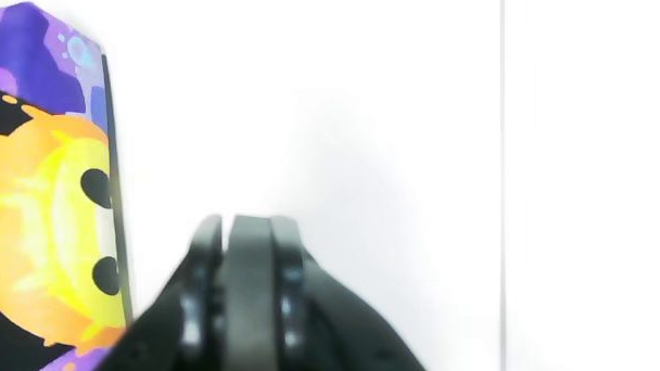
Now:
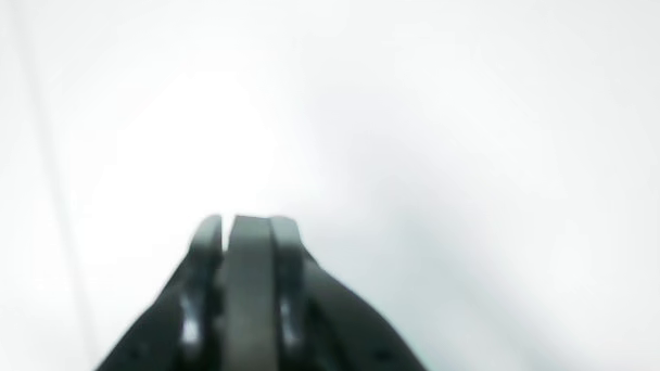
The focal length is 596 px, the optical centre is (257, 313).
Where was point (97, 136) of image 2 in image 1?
[545, 157]
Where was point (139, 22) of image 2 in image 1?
[647, 36]
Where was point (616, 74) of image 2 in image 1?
out of view
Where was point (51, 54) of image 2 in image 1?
[513, 42]
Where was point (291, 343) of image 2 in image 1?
moved
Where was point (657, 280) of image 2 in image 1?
out of view
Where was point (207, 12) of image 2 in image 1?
out of view
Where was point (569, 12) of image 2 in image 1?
out of view
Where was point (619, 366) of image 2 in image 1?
out of view
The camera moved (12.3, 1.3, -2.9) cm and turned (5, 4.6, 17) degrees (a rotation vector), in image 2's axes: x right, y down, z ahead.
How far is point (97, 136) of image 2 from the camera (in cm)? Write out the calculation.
In image 1: (545, 157)
Lens distortion: small
Corrected for the turn = (545, 157) rotated by (-5, -4.6, -17) degrees = (436, 149)
Shift in x = 436 - 97 = 339 px
Pixels from centre = 436 - 257 = 179 px
Depth = (focal length * move right - pixels from centre * move ahead) / shift = (596 * 12.3 - 179 * (-2.9)) / 339 = (7330.8 - (-519.1)) / 339 = 7849.9 / 339 = 23.2 cm
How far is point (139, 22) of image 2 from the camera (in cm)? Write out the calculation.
In image 1: (647, 36)
Lens distortion: small
Corrected for the turn = (647, 36) rotated by (-5, -4.6, -17) degrees = (487, 20)
Shift in x = 487 - 139 = 348 px
Pixels from centre = 487 - 257 = 230 px
Depth = (focal length * move right - pixels from centre * move ahead) / shift = (596 * 12.3 - 230 * (-2.9)) / 348 = (7330.8 - (-667)) / 348 = 7997.8 / 348 = 23.0 cm
